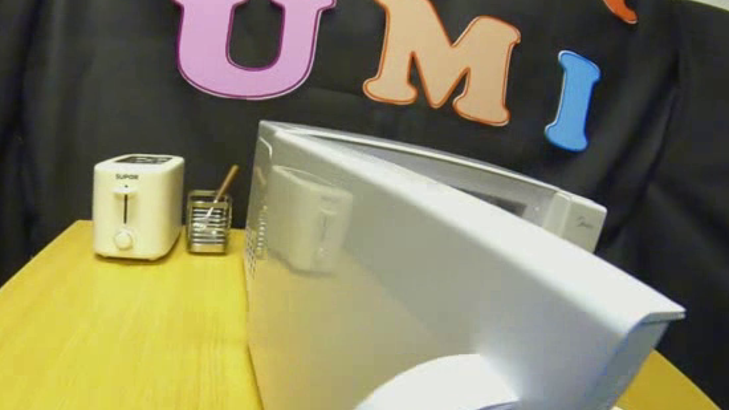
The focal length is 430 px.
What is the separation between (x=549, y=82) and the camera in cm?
90.4

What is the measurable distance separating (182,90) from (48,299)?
522 mm

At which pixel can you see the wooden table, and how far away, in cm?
(88, 394), 25.3 cm

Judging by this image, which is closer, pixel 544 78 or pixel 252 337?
pixel 252 337

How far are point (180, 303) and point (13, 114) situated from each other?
0.58 meters

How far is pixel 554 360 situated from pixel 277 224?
0.26 m

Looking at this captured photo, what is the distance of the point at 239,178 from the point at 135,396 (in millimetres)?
591

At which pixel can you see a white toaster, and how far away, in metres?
[139,207], 0.523 metres

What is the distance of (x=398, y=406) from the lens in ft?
0.30

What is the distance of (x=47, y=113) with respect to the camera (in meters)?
0.64

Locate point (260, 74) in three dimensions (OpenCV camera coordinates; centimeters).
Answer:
(-17.9, -29.2, 77.1)

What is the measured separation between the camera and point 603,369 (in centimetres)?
7.3

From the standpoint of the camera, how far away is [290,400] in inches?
9.18

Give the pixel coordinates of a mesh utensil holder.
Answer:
(207, 219)

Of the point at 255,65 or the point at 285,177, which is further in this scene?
the point at 255,65

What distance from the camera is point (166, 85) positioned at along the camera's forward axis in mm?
731

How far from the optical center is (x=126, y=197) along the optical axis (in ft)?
1.68

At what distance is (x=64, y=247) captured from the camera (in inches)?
21.25

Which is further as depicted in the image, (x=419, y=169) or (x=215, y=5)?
(x=215, y=5)

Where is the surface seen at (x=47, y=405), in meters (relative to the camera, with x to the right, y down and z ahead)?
(-0.243, 0.167, 0.223)
